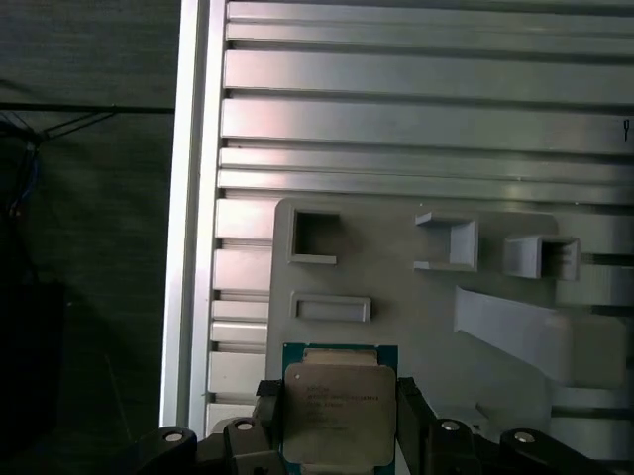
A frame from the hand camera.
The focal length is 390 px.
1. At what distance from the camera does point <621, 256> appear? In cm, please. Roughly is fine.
About 31 cm.
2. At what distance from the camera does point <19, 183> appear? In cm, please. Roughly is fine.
About 112 cm.
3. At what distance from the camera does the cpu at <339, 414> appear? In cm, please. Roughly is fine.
About 15 cm.
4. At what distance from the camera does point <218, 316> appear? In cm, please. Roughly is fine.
About 31 cm.
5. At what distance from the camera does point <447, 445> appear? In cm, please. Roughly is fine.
About 10 cm.
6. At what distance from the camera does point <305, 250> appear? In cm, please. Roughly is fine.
About 30 cm.
